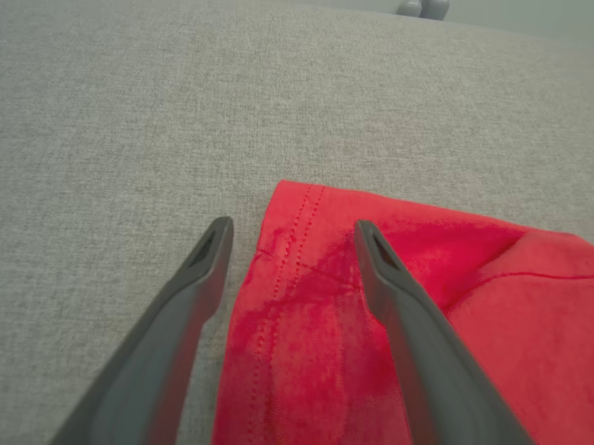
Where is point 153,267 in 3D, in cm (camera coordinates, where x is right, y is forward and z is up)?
(-5.3, 10.9, -1.7)

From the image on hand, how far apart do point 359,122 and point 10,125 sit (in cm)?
16.8

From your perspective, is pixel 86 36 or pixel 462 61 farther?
pixel 462 61

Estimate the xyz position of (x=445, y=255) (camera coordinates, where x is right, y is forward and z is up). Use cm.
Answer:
(5.6, 11.7, -1.2)

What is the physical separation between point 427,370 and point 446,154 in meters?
0.12

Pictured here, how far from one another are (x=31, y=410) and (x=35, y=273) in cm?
4.4

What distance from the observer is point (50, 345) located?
94mm

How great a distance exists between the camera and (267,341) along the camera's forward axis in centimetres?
9.8

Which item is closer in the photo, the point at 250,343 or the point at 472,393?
the point at 472,393

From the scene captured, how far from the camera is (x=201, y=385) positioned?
9.8 centimetres

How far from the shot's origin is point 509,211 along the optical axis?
14.0 centimetres

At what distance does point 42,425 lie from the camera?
8.6 cm

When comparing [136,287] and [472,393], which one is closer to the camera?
[472,393]

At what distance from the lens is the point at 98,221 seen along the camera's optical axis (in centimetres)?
11.4

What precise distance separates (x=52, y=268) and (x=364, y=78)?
176mm

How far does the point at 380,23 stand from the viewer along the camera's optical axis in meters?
0.21

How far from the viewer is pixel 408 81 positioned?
0.18 meters

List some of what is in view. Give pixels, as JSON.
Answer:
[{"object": "red-and-white fabric jersey", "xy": [507, 322]}]
